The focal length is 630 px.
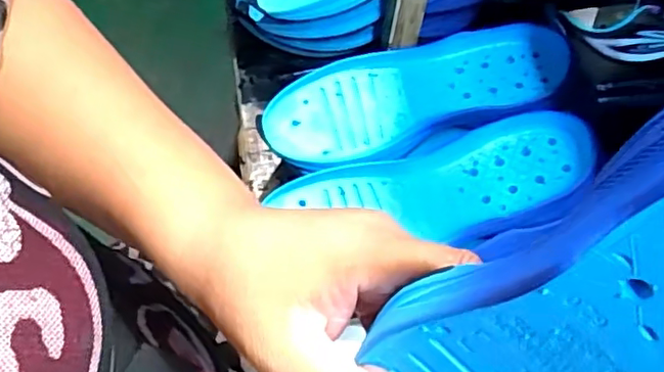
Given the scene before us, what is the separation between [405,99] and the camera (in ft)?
1.689

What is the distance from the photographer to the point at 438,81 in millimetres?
513

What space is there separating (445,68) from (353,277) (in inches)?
12.85

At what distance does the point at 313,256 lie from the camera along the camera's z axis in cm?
23.2

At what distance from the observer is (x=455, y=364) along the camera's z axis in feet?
0.694

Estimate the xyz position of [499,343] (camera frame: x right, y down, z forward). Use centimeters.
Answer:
(5.1, 4.8, 19.4)

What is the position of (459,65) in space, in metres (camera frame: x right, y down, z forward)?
(0.103, -0.097, 0.511)

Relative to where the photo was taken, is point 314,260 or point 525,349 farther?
point 314,260

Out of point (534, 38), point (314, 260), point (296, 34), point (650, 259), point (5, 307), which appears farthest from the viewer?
point (296, 34)

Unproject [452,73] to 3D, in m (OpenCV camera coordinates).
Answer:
(0.097, -0.091, 0.511)

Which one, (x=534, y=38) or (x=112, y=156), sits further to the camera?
(x=534, y=38)

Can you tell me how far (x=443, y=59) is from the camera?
512 mm

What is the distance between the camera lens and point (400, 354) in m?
0.223

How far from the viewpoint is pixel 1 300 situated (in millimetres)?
178

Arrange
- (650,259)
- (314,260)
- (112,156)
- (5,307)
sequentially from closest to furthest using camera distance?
(650,259) → (5,307) → (314,260) → (112,156)

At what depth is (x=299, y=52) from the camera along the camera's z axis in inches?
23.56

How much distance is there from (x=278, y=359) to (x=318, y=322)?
0.021 metres

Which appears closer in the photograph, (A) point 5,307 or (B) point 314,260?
(A) point 5,307

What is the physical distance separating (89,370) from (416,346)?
109mm

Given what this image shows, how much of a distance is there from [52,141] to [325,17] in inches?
11.79

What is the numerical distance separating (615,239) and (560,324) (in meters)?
0.035

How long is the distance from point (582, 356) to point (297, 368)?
0.094 m

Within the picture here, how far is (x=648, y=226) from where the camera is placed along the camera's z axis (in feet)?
0.475
